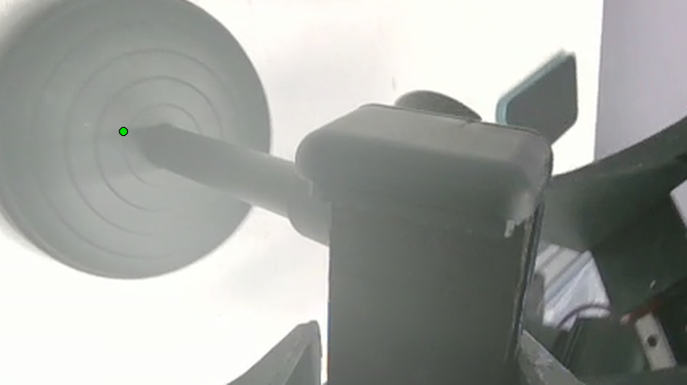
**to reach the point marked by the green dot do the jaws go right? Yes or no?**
No

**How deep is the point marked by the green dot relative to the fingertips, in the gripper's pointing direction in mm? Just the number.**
109

